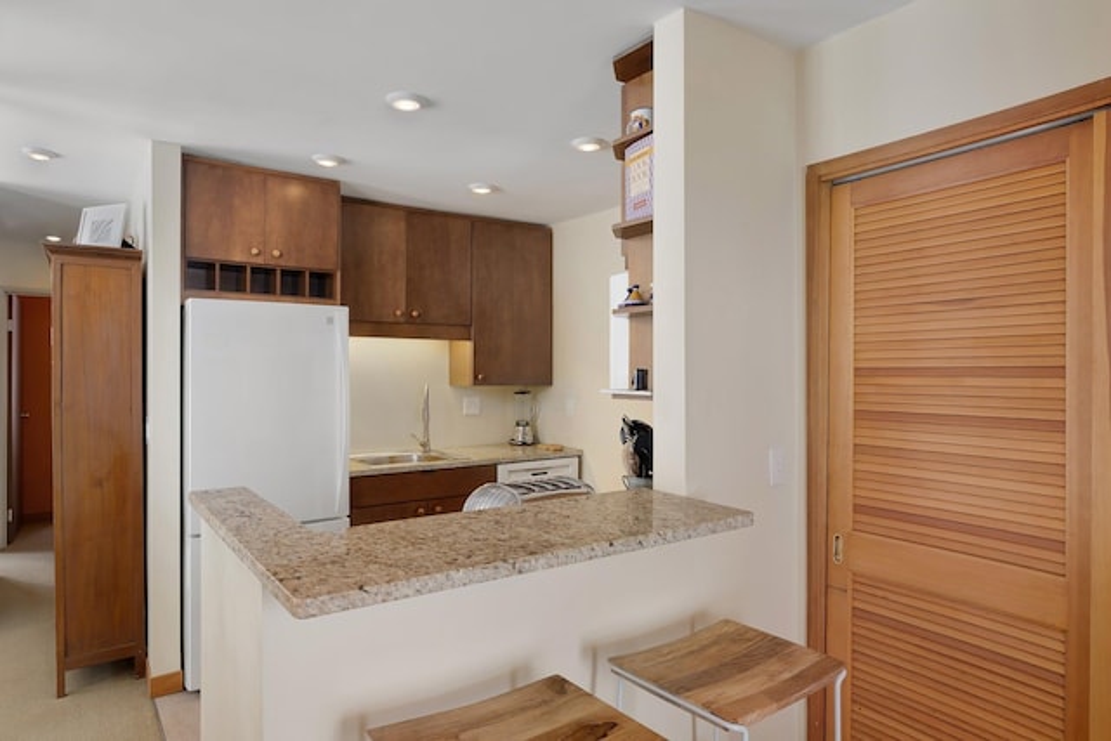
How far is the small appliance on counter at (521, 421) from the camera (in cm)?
489.1
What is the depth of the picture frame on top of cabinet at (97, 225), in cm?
327.0
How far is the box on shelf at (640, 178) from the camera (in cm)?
206.1
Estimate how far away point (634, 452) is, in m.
2.094
